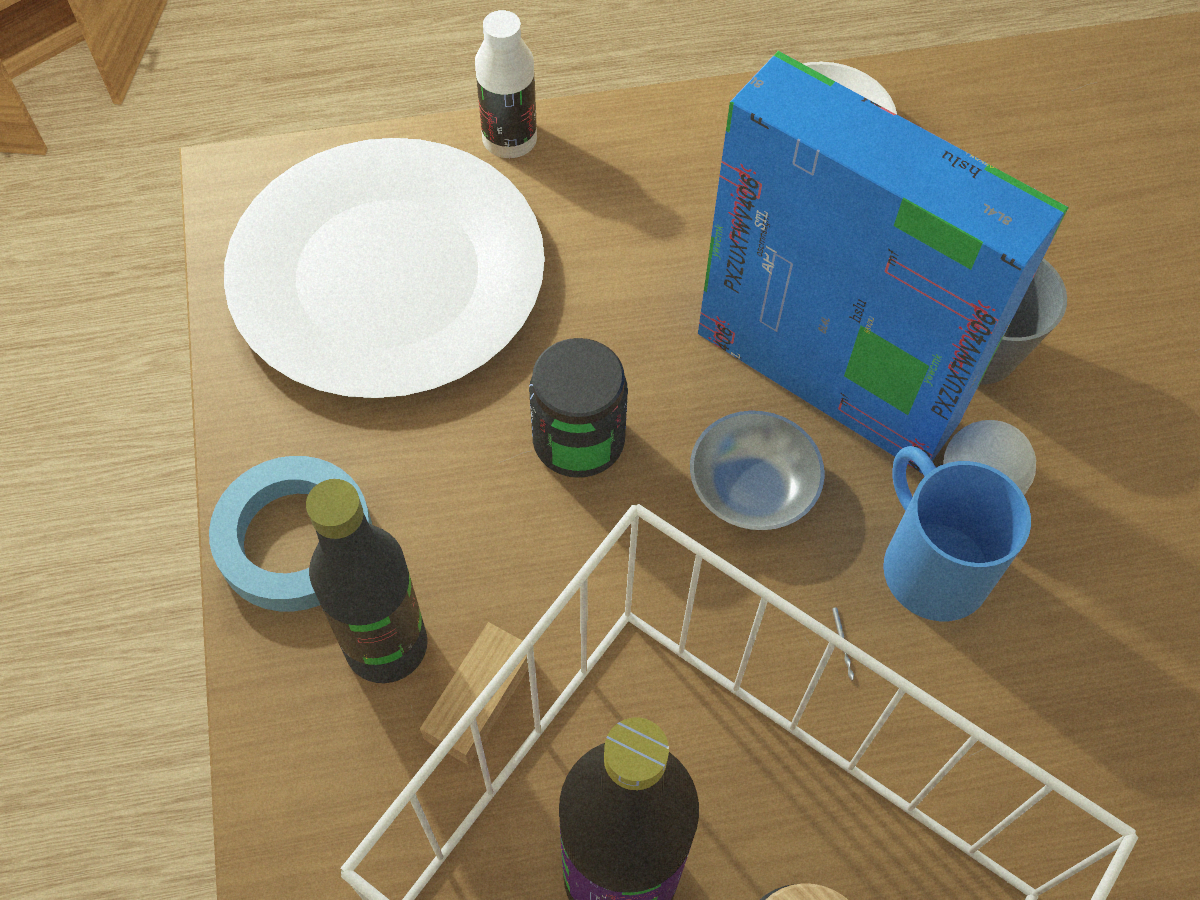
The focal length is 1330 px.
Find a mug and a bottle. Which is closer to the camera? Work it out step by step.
Mug: pixel (960, 527), depth: about 99.6 cm
Bottle: pixel (627, 817), depth: about 66.8 cm
Compare the depths: 66.8 < 99.6
Closer: bottle
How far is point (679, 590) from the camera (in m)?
0.98
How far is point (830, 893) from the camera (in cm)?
75.1
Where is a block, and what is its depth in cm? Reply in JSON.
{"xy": [468, 689], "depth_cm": 91.4}
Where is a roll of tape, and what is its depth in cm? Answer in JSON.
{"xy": [240, 515], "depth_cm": 97.9}
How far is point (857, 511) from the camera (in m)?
1.01
